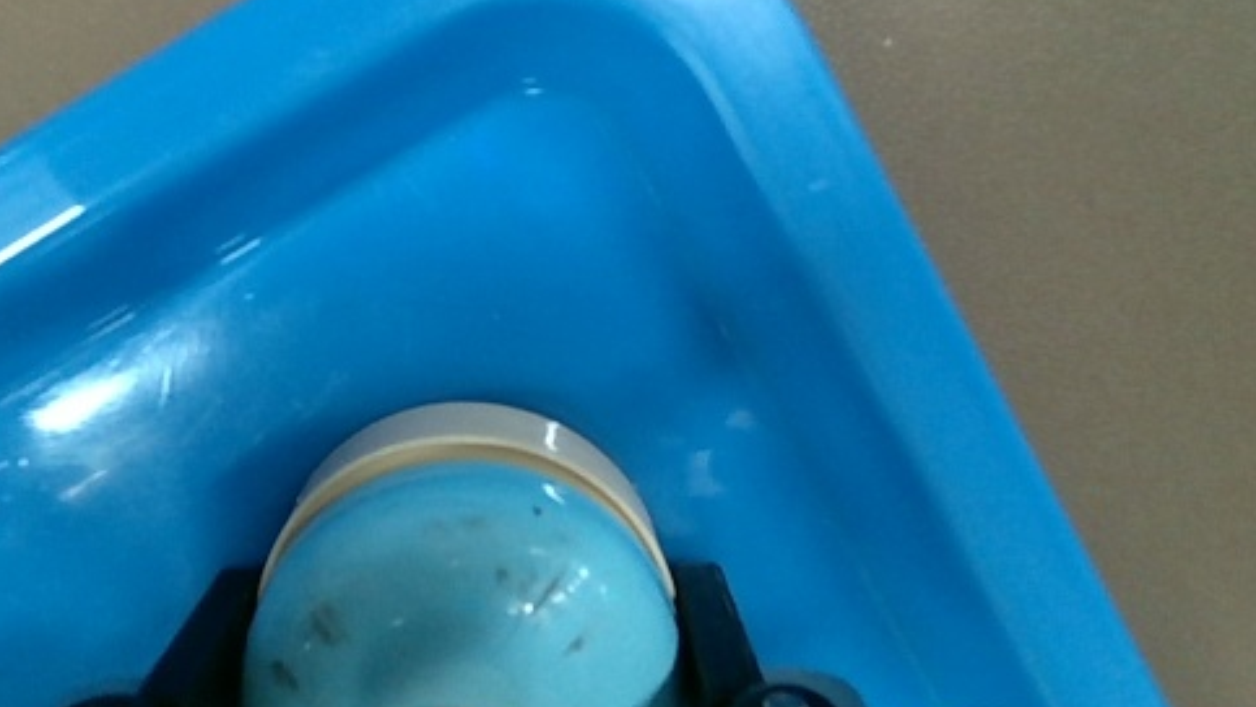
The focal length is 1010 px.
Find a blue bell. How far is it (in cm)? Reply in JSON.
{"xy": [466, 640], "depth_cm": 11.4}
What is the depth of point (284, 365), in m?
0.152
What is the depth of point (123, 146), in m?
0.117
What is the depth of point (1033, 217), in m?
0.152
